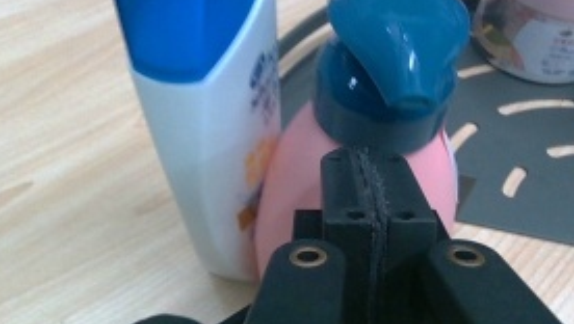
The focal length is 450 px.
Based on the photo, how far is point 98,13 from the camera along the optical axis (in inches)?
13.85

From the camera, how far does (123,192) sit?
9.81 inches

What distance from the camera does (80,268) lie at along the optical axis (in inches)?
8.73

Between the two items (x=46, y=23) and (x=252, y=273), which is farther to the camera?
(x=46, y=23)

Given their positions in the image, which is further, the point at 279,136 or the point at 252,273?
the point at 252,273

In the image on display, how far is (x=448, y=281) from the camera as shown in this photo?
0.068 metres

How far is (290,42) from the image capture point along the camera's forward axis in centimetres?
27.2

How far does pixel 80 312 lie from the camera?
20.8 centimetres

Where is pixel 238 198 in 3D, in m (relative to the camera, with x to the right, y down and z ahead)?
(-0.016, 0.012, 0.153)

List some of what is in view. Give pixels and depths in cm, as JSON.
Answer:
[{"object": "white-and-blue bottle", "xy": [200, 77], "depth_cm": 11.3}]

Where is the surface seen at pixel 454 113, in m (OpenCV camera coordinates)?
(0.107, -0.031, 0.282)

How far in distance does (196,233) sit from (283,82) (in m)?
0.151

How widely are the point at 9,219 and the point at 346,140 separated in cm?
19.6

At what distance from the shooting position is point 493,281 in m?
0.067

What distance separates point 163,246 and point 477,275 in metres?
0.186

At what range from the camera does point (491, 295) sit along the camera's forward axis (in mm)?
63

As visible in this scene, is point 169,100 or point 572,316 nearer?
point 169,100
